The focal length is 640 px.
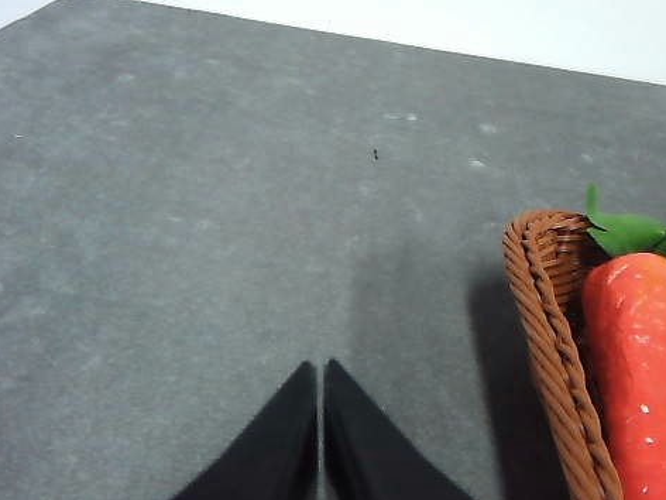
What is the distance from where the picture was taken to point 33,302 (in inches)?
11.93

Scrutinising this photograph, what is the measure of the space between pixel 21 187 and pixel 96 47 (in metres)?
0.26

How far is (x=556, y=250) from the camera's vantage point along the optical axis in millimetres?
307

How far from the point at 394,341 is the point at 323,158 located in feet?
0.63

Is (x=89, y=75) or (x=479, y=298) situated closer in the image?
(x=479, y=298)

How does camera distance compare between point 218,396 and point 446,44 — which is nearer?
point 218,396

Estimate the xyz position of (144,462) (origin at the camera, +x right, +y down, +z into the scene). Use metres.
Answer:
(-0.070, 0.079, 0.244)

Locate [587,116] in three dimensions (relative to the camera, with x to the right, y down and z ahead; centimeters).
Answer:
(24.8, -13.0, 62.3)

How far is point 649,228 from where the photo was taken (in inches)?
11.94

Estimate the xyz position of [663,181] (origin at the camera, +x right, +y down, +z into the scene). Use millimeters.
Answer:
(266, -55, 519)

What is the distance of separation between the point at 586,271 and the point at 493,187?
170 mm

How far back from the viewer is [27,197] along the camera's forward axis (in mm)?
373

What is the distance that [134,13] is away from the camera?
695 mm

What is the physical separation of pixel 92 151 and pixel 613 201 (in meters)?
0.37

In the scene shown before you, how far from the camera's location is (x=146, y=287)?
1.066ft

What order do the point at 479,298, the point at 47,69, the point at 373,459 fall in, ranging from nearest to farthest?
the point at 373,459, the point at 479,298, the point at 47,69

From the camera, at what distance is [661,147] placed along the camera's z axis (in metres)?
0.58

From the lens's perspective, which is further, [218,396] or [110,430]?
[218,396]

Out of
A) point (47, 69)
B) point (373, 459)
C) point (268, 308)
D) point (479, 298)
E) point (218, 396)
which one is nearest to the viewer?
point (373, 459)

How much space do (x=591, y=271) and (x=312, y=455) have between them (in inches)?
8.69

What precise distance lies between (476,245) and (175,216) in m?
0.18

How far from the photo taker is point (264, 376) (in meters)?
0.29

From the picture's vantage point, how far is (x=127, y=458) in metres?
0.24
